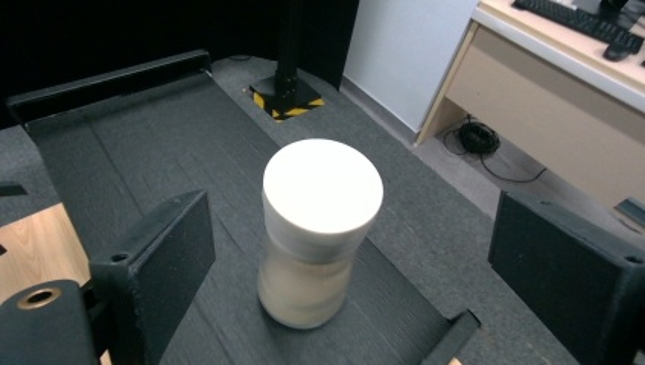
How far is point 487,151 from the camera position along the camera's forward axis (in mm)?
1859

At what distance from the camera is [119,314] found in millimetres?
62

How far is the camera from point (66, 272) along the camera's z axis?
19.35 inches

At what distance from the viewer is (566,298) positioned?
0.071 metres

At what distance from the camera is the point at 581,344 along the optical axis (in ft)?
0.225

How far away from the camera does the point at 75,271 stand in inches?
19.52
